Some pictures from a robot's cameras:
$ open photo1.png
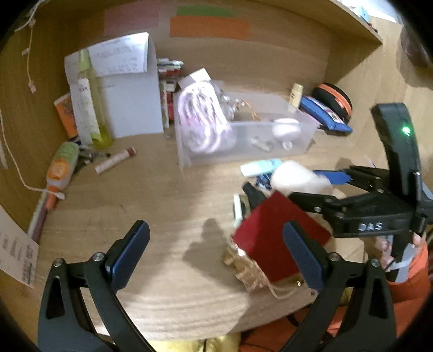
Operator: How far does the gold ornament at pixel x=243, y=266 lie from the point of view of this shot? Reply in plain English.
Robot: From the lens, the gold ornament at pixel x=243, y=266 is about 5.5 in away.
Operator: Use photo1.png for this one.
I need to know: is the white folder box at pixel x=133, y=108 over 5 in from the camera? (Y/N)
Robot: Y
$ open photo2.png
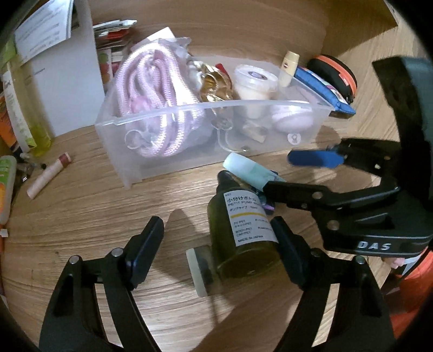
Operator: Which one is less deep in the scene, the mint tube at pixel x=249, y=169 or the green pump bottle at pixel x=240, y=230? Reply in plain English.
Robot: The mint tube at pixel x=249, y=169 and the green pump bottle at pixel x=240, y=230 differ in depth, and the closer of them is the green pump bottle.
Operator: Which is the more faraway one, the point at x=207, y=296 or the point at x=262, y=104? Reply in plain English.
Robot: As for the point at x=207, y=296 and the point at x=262, y=104, the farther away is the point at x=262, y=104.
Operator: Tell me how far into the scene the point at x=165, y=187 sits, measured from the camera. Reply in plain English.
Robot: Relative to the camera, the point at x=165, y=187 sits at a depth of 6.0 in.
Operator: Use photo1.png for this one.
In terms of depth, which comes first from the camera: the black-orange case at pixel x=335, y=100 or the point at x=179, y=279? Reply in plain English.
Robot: When the black-orange case at pixel x=335, y=100 and the point at x=179, y=279 are compared by distance to the camera, the closer is the point at x=179, y=279.
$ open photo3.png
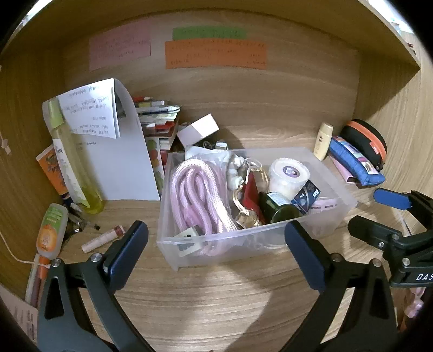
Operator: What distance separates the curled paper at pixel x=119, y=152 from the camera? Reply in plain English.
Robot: The estimated depth of the curled paper at pixel x=119, y=152 from the camera is 8.8 in.
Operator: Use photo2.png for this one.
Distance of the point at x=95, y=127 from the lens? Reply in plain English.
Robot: From the lens, the point at x=95, y=127 is about 3.2 in away.
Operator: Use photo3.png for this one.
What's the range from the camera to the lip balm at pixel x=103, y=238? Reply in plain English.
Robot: Relative to the camera, the lip balm at pixel x=103, y=238 sits at a depth of 7.7 in.
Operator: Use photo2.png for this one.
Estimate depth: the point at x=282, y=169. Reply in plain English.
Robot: The z-distance from the camera to the point at x=282, y=169 is 7.3 in.
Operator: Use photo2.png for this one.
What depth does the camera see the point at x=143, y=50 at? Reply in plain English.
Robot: The camera depth at the point at x=143, y=50 is 4.6 in.
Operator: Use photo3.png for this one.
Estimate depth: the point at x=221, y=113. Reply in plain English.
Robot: The point at x=221, y=113 sits 13.4 in from the camera.
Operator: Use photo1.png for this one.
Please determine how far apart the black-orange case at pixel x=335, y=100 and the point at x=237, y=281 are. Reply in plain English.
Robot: Going straight from the black-orange case at pixel x=335, y=100 to the point at x=237, y=281 covers 20.2 in.
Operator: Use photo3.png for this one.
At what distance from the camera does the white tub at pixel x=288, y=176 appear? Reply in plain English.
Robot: Seen from the camera, the white tub at pixel x=288, y=176 lies at a depth of 9.1 in.
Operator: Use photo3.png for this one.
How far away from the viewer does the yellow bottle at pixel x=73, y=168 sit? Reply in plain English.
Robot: Judging by eye, the yellow bottle at pixel x=73, y=168 is 7.5 in from the camera.
